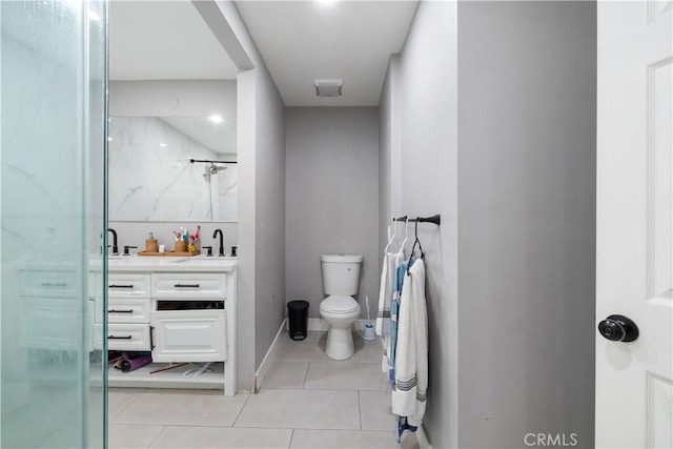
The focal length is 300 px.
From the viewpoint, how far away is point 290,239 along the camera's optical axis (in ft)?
10.9

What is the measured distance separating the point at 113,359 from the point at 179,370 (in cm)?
54

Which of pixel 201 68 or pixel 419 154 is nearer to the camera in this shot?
pixel 419 154

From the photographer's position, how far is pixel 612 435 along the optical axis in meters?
0.78

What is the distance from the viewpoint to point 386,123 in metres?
2.59

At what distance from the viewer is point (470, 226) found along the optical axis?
1105 millimetres

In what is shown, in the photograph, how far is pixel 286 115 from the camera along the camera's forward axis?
330cm

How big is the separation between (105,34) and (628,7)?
1.27 metres

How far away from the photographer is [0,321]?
1.72 ft

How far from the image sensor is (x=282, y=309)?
3.13 meters

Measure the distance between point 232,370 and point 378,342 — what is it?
143 cm

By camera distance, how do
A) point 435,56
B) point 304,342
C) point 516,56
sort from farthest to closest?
point 304,342, point 435,56, point 516,56

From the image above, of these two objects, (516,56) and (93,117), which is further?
(516,56)

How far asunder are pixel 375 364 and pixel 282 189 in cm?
185

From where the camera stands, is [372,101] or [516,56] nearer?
[516,56]

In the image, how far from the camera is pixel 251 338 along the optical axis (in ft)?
6.84

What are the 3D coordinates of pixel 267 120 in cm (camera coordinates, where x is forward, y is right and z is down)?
(249, -57, -86)

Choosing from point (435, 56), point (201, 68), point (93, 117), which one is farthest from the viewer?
point (201, 68)

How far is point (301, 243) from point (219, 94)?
1640mm

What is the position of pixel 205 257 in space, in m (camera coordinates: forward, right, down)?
(2.55, -1.10, 0.27)

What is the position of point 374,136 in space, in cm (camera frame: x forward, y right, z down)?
(329, 42, -96)

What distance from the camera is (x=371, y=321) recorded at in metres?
3.21

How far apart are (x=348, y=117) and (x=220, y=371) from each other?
2.67 meters
